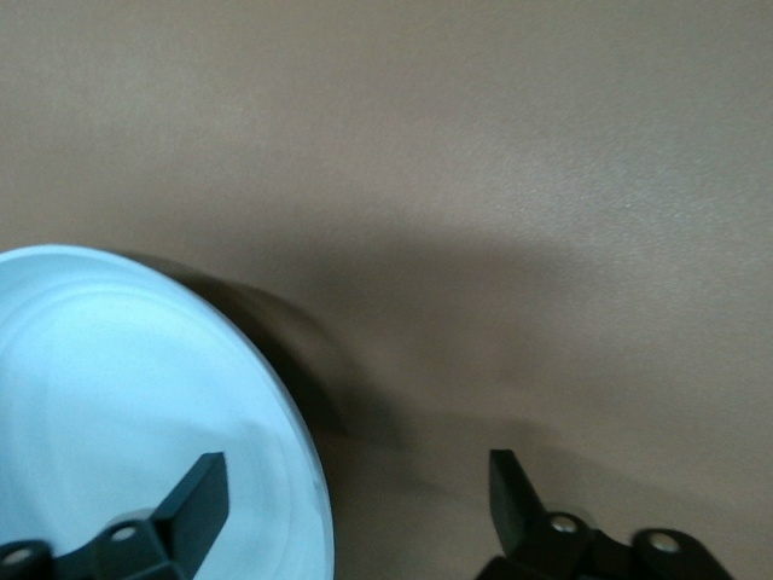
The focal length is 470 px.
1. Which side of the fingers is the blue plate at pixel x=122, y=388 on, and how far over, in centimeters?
10.2 centimeters left
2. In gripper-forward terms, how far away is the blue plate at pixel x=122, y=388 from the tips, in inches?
Approximately 1.4 inches
